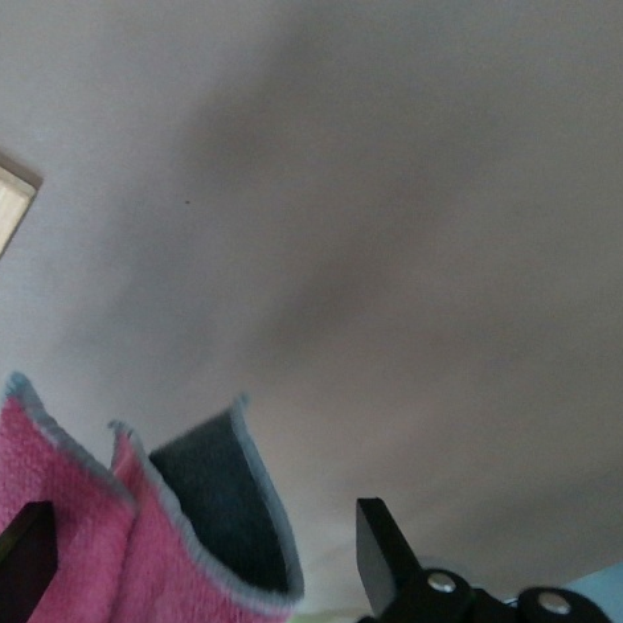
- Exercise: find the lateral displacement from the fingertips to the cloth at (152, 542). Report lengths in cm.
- Left 1.6 centimetres
